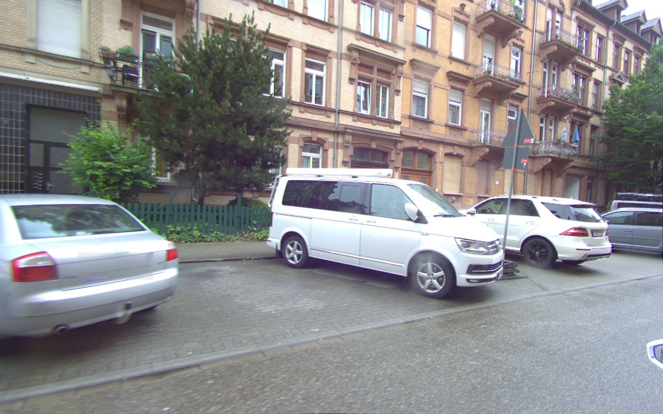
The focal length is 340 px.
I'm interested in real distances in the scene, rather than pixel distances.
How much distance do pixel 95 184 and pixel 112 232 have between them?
5.86 m

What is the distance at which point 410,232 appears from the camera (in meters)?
5.74

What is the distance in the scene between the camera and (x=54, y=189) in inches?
426

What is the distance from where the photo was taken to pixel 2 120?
32.3 feet

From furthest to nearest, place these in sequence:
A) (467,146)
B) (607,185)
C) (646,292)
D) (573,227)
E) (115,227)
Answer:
(607,185), (467,146), (573,227), (646,292), (115,227)

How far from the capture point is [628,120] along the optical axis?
2457cm

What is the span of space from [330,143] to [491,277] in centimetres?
1106

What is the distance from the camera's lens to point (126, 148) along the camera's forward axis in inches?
400

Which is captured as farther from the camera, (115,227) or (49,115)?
(49,115)

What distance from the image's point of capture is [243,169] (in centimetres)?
1020

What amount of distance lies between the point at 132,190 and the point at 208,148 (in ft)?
7.67

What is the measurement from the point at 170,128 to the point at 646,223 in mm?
15781

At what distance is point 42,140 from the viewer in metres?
10.5

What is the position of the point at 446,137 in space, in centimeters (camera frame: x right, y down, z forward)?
(637, -389, 1925)

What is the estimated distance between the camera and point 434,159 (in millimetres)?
18918

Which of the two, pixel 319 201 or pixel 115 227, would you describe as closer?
pixel 115 227

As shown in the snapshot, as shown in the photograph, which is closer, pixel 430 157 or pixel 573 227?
pixel 573 227

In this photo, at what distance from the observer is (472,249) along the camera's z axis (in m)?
5.43

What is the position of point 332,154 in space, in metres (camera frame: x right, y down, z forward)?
(-0.08, -2.41, 15.55)

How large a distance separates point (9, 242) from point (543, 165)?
27.8m

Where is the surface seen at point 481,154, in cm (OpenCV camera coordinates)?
(913, -325, 2098)

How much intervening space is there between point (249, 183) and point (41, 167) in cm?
651

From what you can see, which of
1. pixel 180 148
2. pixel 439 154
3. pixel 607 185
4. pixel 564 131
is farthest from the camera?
pixel 607 185
